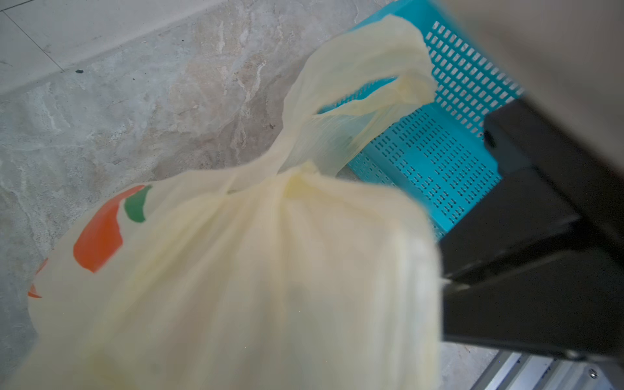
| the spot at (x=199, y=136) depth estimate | 12.9 inches. |
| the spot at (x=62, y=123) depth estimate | 12.5 inches. |
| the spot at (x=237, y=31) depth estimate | 15.6 inches. |
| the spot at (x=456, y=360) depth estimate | 10.5 inches. |
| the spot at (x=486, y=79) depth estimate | 12.2 inches. |
